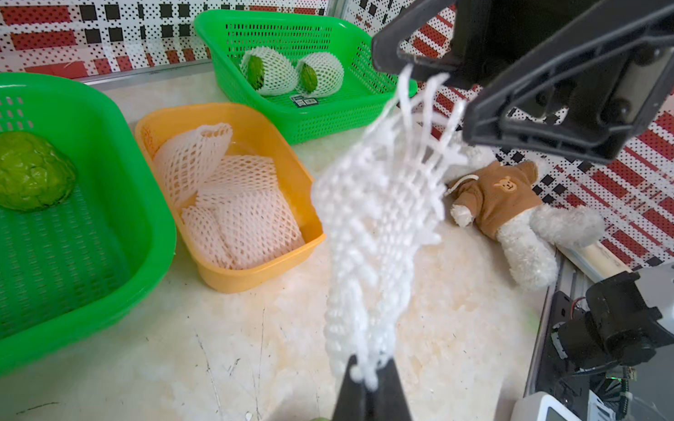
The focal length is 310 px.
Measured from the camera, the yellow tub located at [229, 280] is 12.8 in away.
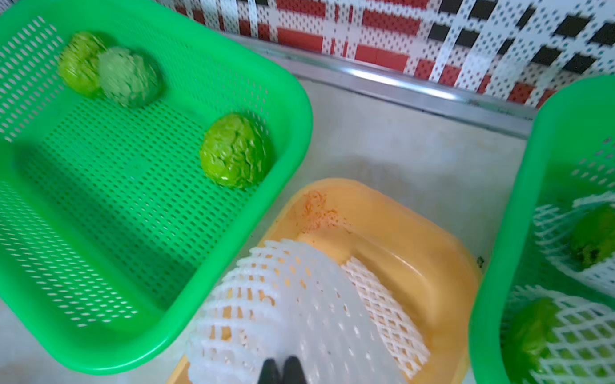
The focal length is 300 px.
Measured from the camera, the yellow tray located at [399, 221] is 10.1 in away.
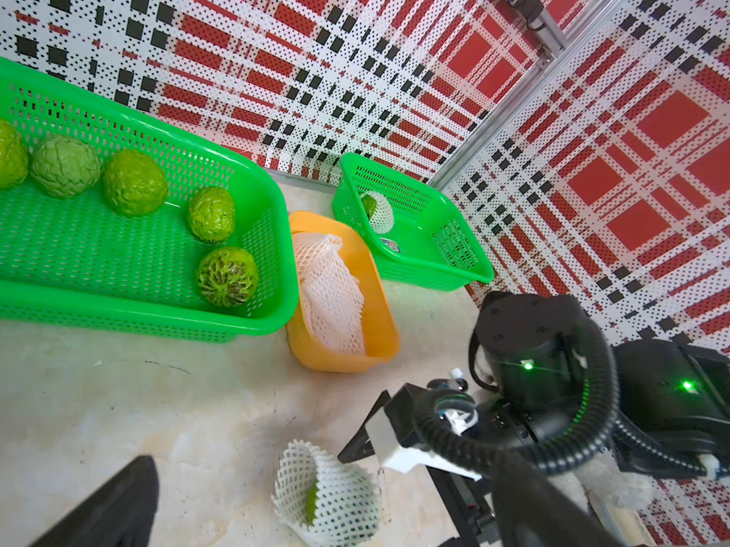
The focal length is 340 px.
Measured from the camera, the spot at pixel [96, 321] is 11.8 in away.
